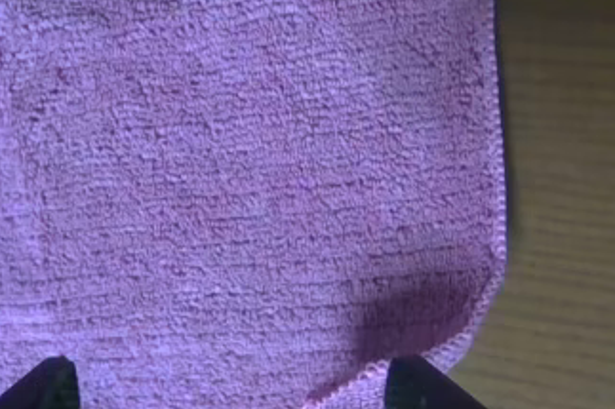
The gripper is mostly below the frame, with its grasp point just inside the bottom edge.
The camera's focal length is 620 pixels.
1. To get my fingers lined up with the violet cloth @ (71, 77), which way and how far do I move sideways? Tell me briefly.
My estimate is 4.8 centimeters to the left.
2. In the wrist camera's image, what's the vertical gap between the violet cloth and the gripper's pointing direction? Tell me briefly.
Target offset 2.0 centimeters up.
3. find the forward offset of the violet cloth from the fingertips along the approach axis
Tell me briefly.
Approx. 11.5 centimeters.
